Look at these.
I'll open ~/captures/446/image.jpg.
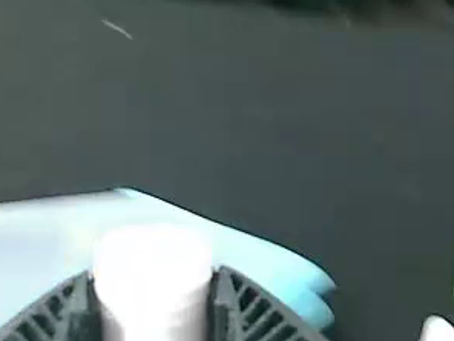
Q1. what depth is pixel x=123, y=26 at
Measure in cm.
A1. about 48.8 centimetres

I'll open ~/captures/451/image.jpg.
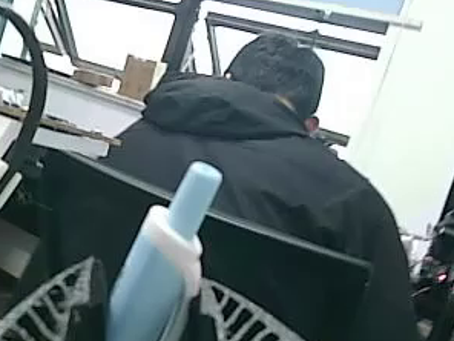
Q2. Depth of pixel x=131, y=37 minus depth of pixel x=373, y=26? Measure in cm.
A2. about 54.0 centimetres

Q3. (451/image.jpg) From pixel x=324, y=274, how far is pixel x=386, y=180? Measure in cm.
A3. about 159.2 centimetres

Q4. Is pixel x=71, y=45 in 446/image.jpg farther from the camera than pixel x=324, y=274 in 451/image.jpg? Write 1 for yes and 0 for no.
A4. 0

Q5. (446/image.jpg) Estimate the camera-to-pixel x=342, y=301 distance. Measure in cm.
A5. about 34.1 centimetres

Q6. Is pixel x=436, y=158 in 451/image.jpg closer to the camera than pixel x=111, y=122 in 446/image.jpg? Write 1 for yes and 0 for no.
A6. 0

